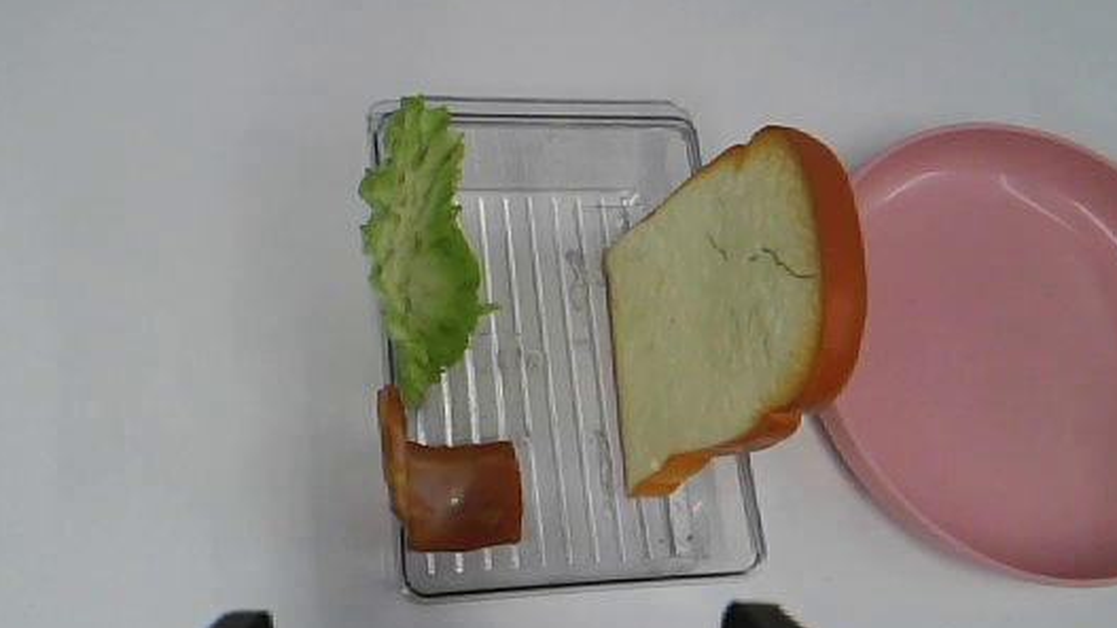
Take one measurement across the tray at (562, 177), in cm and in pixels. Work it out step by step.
Physical size ≈ 19.2 cm
Edges: (581, 102), (581, 584)
Size in the image = 584 - 102 = 482 px
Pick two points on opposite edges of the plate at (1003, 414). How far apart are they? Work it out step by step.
Physical size ≈ 20.0 cm
Edges: (999, 126), (999, 567)
Size in the image = 567 - 126 = 441 px
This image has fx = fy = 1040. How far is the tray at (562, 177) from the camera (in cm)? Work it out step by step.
Depth = focal length * physical size / size in the image = 1040 * 19.2 / 482 = 41.4 cm
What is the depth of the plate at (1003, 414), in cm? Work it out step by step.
Depth = focal length * physical size / size in the image = 1040 * 20.0 / 441 = 47.2 cm
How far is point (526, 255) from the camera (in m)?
0.45
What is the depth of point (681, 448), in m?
0.38
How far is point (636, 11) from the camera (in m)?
0.50
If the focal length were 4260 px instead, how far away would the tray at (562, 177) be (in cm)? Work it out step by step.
Depth = focal length * physical size / size in the image = 4260 * 19.2 / 482 = 169.7 cm
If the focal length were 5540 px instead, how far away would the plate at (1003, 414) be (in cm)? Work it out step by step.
Depth = focal length * physical size / size in the image = 5540 * 20.0 / 441 = 251.2 cm
